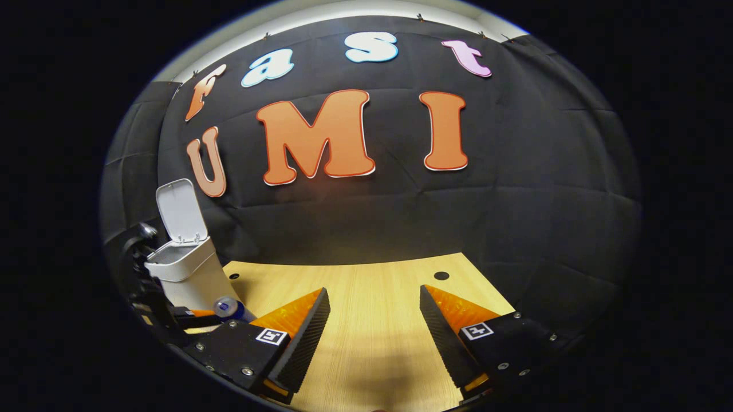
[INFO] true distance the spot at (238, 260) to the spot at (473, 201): 40.9 inches
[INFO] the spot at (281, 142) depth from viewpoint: 19.7 inches
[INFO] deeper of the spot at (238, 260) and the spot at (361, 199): the spot at (238, 260)
